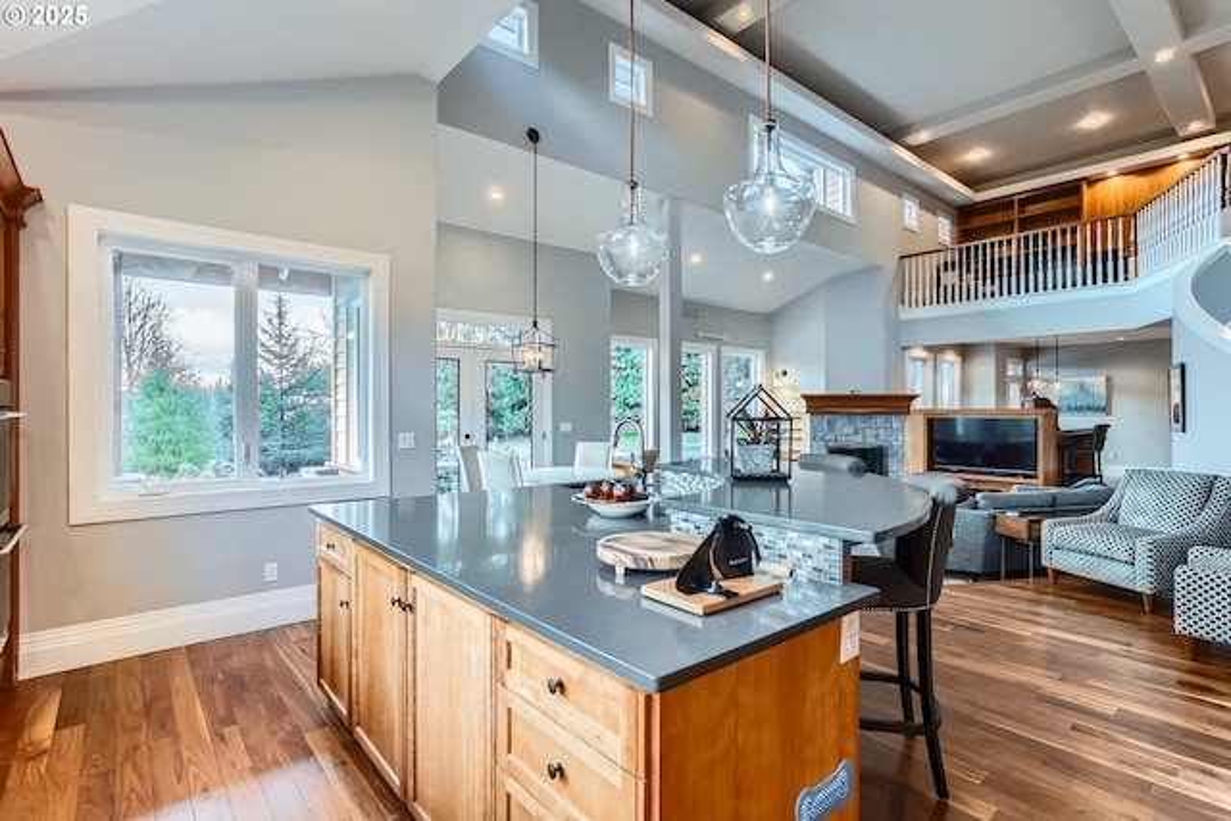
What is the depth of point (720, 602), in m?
1.353
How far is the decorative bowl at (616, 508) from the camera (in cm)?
230.9
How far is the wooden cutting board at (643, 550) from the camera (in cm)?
157.9
